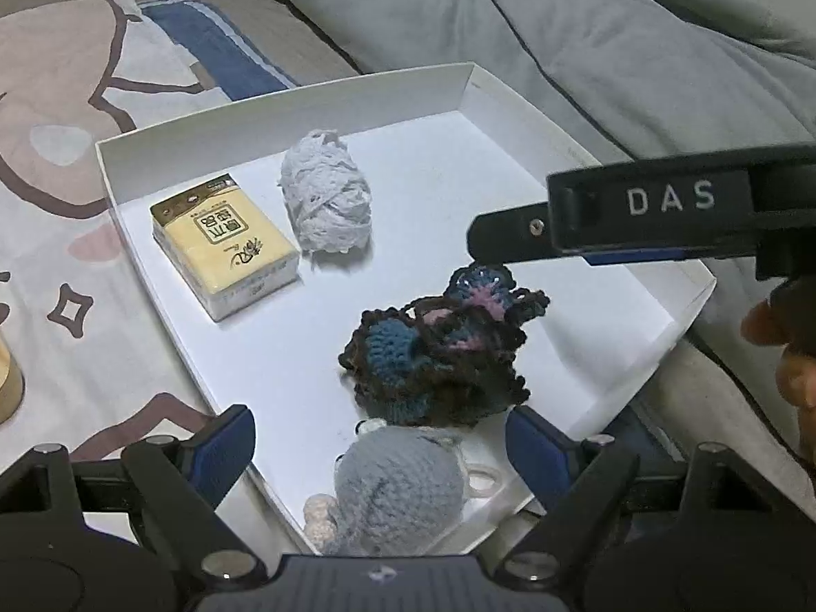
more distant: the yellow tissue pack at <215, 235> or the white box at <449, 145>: The white box.
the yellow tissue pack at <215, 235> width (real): 6 centimetres.
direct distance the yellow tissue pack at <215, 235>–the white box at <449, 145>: 23 centimetres.
